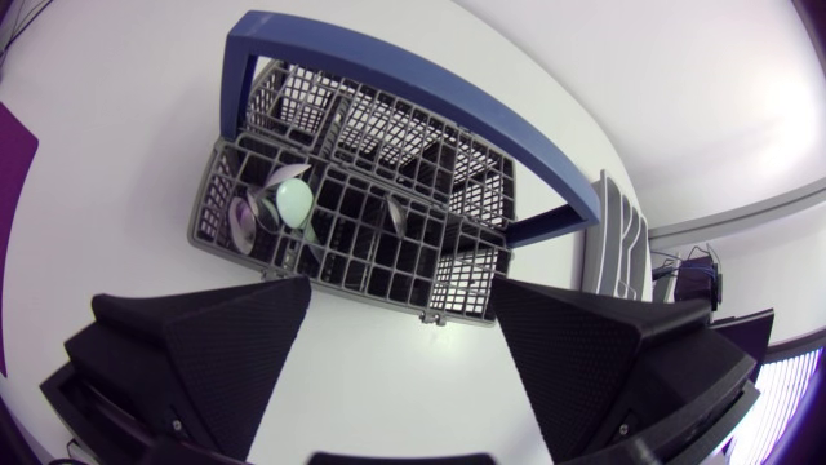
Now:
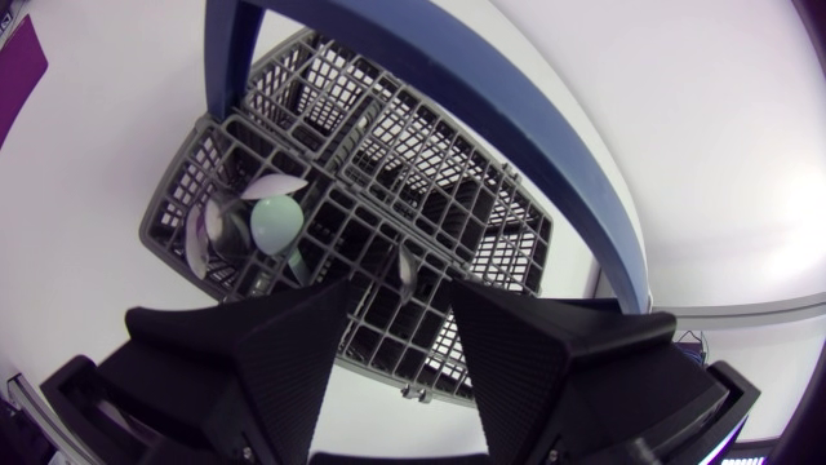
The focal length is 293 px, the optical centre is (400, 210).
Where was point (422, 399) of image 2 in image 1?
[438, 323]
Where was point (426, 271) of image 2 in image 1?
[413, 216]
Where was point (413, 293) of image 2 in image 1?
[405, 233]
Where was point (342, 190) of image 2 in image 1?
[336, 168]
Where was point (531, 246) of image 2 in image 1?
[500, 184]
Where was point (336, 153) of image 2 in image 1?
[323, 145]
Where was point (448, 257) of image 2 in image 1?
[428, 202]
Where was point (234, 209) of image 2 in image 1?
[263, 196]
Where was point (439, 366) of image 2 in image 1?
[445, 292]
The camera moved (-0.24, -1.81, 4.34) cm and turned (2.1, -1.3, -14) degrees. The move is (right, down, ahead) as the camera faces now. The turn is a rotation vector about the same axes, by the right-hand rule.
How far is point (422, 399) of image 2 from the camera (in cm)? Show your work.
Same point in image 1: (438, 323)
Lens distortion: too large to triangulate
Depth ≈ 13.4 cm
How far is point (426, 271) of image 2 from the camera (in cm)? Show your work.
Same point in image 1: (413, 216)
Lens distortion: small
With the camera's turn undone = (413, 216) rotated by (-2.1, 1.3, 14) degrees = (416, 230)
Shift in y = 230 − 271 = -41 px
Pixels from centre = 230 − 210 = 20 px
Depth = (focal length × move down − pixels from centre × move ahead) ÷ shift = (293 × (-1.81) − 20 × 4.34) ÷ (-41) = (-530.33 − 86.8) ÷ (-41) = -617.13 ÷ (-41) = 15.1 cm
